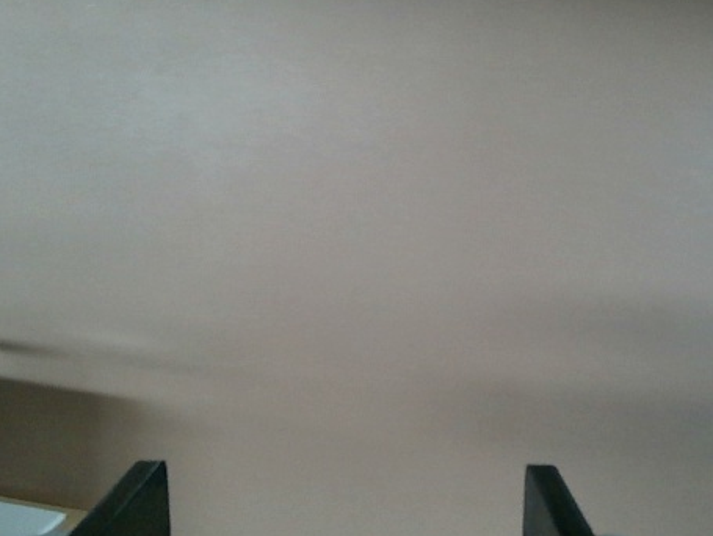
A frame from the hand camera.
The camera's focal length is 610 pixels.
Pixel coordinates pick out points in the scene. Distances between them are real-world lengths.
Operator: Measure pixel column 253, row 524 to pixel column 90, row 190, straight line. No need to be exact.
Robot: I get 29 cm.
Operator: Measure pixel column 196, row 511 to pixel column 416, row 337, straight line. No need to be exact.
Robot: I get 23 cm.
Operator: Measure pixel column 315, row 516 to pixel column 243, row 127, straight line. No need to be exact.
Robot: I get 30 cm.
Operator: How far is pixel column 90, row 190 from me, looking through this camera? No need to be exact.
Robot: Pixel column 90, row 190 sits about 47 cm away.
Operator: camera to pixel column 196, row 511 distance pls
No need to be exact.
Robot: 49 cm or so.
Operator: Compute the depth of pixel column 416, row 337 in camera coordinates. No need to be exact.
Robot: Estimated at 45 cm.
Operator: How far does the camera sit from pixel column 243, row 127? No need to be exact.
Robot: It's roughly 45 cm from the lens.
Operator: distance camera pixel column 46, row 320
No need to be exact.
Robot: Somewhere near 49 cm.
